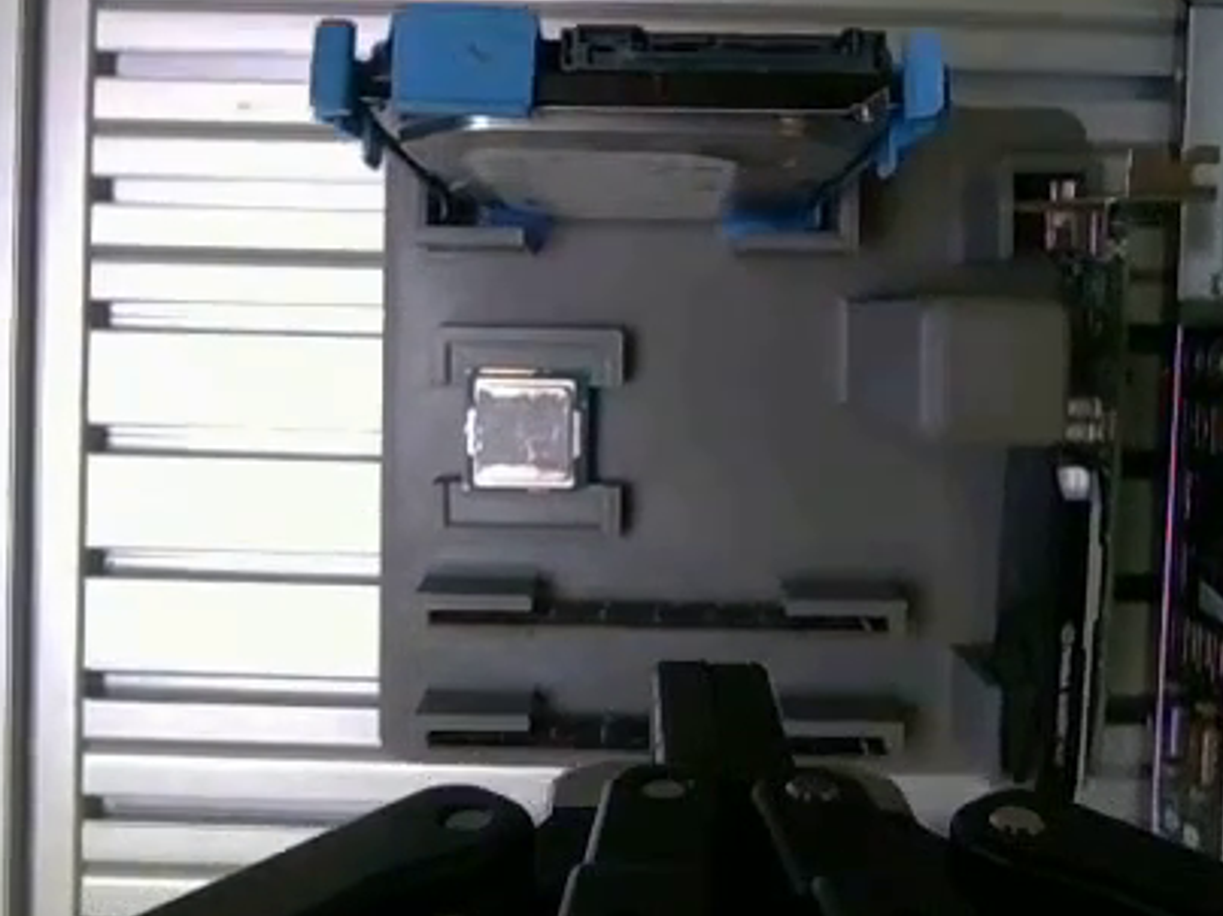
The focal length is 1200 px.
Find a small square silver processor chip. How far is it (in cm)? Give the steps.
Location: (526, 417)
Edges: (523, 374), (523, 489)
Apparent span = 489 - 374 = 115 px
Physical span ~ 3.4 cm
Distance = focal length * physical span / apparent span = 1200 * 3.4 / 115 = 35.5 cm
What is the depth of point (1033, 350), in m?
0.232
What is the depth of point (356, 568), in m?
0.378
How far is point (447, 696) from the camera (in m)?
0.364
